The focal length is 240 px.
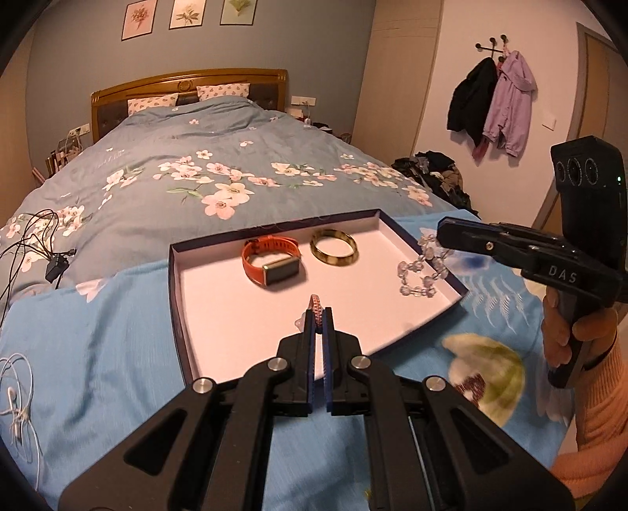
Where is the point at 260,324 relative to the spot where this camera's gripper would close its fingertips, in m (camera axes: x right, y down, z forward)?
(-0.052, 0.030, 0.083)

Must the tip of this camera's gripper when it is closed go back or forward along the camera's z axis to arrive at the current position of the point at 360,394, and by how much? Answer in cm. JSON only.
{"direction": "back", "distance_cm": 6.2}

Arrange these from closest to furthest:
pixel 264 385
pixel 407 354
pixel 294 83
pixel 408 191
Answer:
pixel 264 385 < pixel 407 354 < pixel 408 191 < pixel 294 83

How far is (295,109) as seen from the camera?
205.3 cm

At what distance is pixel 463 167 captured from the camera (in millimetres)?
1448

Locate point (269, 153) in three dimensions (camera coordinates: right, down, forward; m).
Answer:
(-0.193, -0.406, 0.912)

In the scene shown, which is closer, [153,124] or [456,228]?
[456,228]

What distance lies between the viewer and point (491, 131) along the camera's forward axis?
104.9 cm

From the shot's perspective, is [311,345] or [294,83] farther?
[294,83]

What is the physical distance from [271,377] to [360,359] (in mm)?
31

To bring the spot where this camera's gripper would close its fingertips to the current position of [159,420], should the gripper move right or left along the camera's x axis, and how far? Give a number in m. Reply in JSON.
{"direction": "left", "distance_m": 0.045}

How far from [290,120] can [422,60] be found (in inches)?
50.51

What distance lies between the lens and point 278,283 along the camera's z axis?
256mm

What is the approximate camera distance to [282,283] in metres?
0.26

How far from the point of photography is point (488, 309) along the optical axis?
0.27 meters

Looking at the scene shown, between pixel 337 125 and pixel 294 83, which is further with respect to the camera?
pixel 337 125

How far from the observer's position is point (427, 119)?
1.60 m

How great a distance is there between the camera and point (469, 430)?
0.144 feet

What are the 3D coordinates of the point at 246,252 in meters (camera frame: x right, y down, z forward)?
(-0.079, -0.001, 0.265)

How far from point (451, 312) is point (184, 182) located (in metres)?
0.58

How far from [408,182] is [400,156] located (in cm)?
134.7

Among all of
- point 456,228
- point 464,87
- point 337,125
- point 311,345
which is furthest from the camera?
point 337,125

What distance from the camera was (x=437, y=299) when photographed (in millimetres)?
271

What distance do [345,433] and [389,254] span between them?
0.24 meters

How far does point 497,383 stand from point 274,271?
27.6 cm

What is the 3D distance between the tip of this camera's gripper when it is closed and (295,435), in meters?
0.10

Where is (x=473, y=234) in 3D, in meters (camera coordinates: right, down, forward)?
(0.107, -0.013, 0.139)
